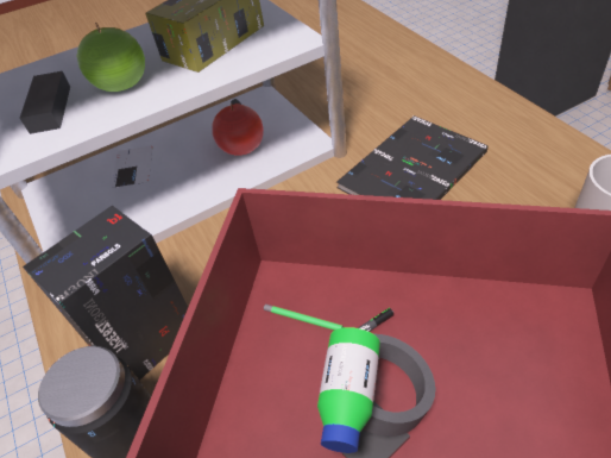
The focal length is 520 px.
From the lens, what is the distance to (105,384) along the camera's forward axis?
16.28 inches

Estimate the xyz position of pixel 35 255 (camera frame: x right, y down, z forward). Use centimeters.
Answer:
(-30.5, 3.0, 59.9)

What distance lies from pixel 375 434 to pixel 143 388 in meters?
0.216

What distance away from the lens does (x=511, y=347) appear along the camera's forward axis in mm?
528

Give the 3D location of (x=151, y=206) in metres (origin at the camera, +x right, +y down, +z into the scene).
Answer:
(-0.211, -0.031, 0.723)

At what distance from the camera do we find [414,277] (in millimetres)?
604

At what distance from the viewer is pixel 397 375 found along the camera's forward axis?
52.3 centimetres

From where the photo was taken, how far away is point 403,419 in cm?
45.1

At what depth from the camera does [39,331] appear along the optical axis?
619 millimetres

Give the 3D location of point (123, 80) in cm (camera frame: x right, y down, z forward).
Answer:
(-20.3, -16.6, 59.1)

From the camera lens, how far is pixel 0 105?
2.062 feet

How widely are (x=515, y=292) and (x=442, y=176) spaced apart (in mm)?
199

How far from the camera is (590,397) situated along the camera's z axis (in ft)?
1.586

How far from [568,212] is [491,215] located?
72 mm

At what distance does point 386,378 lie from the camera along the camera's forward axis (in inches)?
20.56

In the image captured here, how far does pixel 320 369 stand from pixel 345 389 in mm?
127
